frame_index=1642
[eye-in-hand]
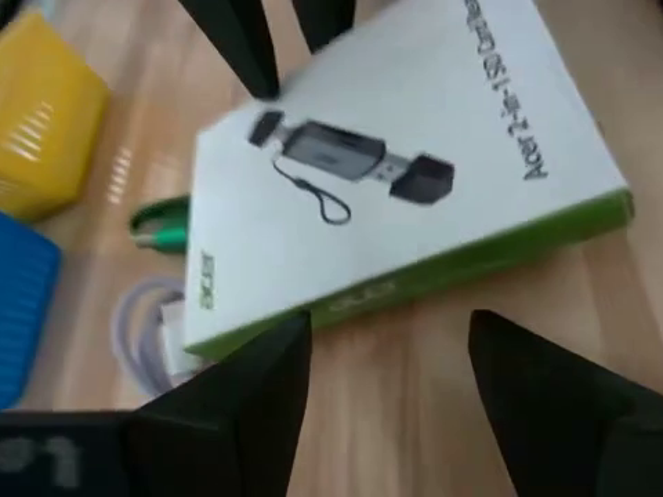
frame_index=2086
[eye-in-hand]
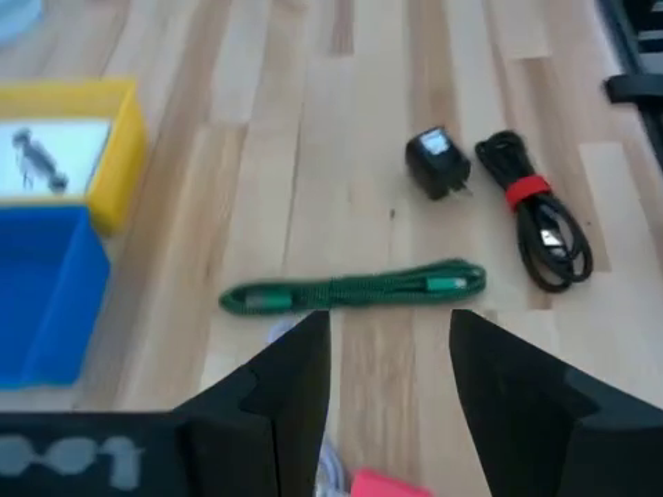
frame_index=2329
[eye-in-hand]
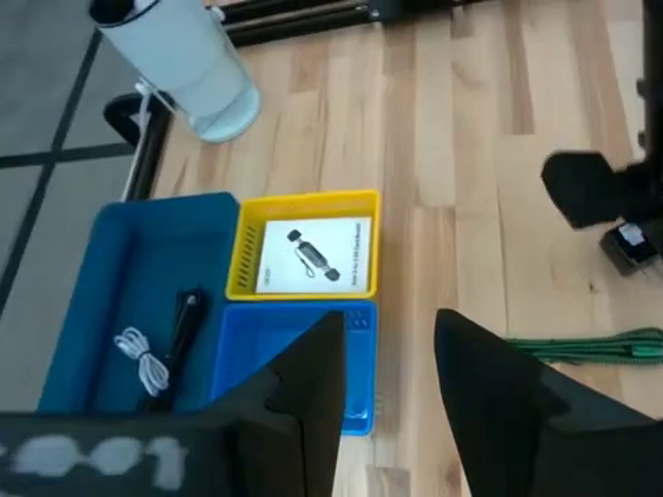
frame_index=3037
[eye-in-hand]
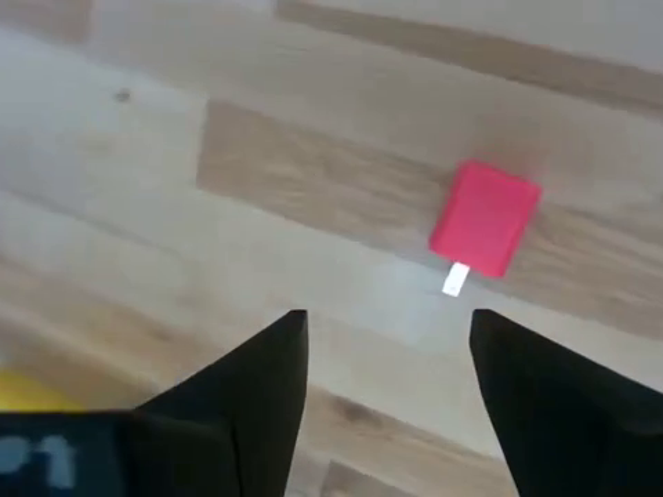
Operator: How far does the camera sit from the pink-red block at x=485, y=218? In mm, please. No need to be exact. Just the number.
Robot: 175
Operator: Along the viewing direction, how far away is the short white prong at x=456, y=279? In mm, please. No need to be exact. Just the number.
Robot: 214
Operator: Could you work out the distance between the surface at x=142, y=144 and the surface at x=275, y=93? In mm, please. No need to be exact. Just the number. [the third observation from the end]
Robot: 122
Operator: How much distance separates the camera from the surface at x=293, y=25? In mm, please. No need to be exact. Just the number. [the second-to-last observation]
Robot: 644
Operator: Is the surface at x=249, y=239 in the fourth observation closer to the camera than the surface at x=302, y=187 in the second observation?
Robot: yes
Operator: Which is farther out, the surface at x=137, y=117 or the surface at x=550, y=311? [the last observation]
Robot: surface at x=137, y=117
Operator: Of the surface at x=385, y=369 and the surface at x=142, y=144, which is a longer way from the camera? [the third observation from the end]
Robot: surface at x=142, y=144
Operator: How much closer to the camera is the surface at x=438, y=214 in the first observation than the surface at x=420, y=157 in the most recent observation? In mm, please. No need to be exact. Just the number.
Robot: 116
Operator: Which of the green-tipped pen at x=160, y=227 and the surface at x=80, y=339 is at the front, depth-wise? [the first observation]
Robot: green-tipped pen at x=160, y=227
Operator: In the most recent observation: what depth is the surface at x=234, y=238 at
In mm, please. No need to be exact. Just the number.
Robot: 245
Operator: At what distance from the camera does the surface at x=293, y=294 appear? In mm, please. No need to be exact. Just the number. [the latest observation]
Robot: 243
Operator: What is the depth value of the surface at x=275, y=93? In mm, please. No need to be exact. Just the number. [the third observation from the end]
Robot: 405
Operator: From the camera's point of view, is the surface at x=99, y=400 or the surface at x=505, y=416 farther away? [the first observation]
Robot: surface at x=99, y=400
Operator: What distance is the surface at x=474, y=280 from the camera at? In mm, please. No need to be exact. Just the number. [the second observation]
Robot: 285
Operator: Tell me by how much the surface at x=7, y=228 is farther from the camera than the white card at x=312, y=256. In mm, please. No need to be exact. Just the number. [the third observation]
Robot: 1519
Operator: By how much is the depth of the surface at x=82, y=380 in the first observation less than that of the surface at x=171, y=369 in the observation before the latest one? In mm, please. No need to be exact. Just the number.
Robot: 282
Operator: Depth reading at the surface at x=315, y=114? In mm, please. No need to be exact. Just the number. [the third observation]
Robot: 586
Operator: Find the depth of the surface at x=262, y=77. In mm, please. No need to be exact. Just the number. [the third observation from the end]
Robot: 416
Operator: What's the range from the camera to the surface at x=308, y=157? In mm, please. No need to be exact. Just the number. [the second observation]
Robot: 363
